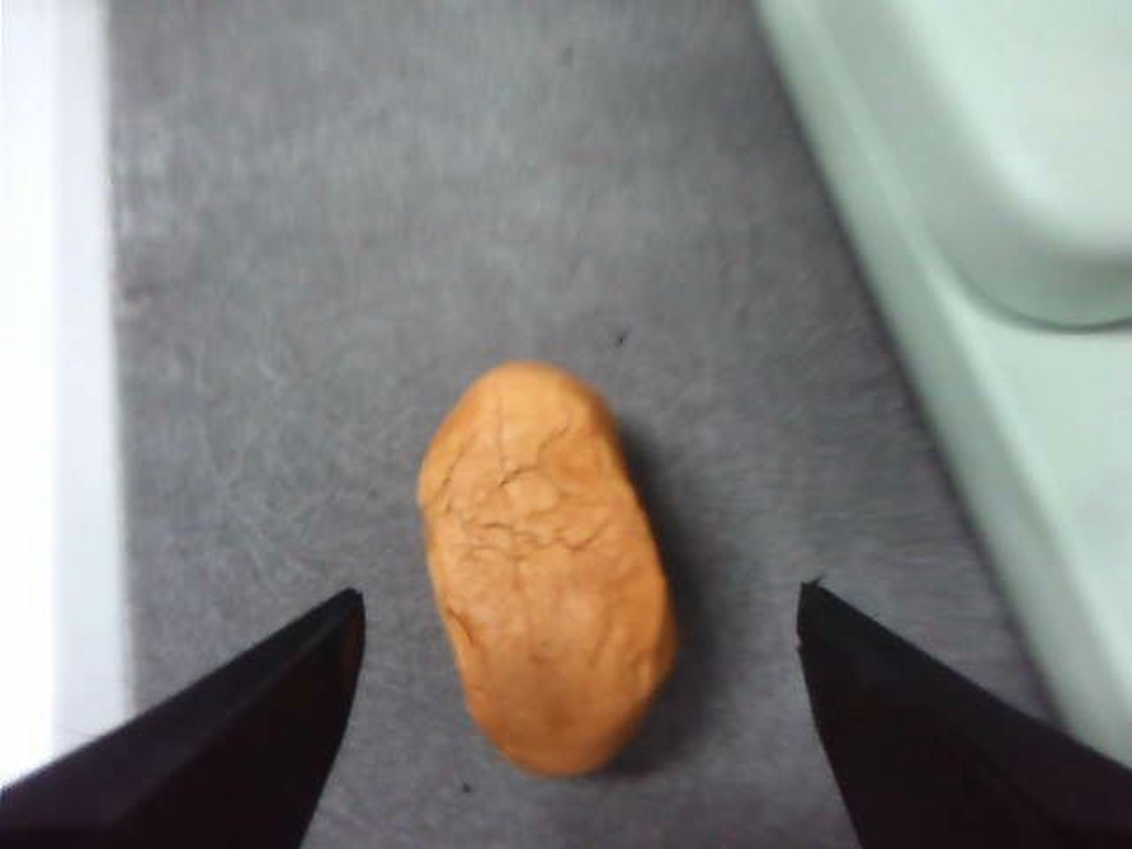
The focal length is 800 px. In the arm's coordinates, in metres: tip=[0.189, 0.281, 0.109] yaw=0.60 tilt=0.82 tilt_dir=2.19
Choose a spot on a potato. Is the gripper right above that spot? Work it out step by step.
Potato: at (545, 563)
Spot straight below the gripper: (586, 654)
Error right in the image ≈ -0.008 m
Error up in the image ≈ 0.018 m
Image right, in the arm's axes = (cos(yaw), sin(yaw)) = (cos(0.60), sin(0.60)) = (0.825, 0.565)
Image up, in the arm's axes = (-sin(yaw), cos(yaw)) = (-0.565, 0.825)
Move = error right × image right + error up × image up = -0.008 × (0.825, 0.565) + 0.018 × (-0.565, 0.825) = (-0.017, 0.010) m
Goal = tip + move = (0.189, 0.281) + (-0.017, 0.010) = (0.172, 0.291) m
Distance to move = √((-0.017)² + 0.010²) = 0.01972 m
Lined up (within 0.02 m)? 0.01972 < 0.02, so yes
